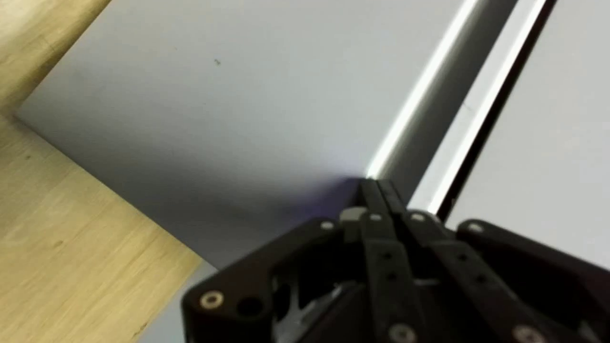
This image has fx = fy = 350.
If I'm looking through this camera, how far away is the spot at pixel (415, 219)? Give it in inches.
5 inches
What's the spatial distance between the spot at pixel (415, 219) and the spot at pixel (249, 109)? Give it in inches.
4 inches
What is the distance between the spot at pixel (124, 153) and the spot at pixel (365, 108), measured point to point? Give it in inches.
5 inches
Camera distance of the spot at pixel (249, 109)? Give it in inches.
7 inches
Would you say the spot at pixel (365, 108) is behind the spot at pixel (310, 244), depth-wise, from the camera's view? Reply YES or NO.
YES
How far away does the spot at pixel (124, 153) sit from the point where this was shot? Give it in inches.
7 inches
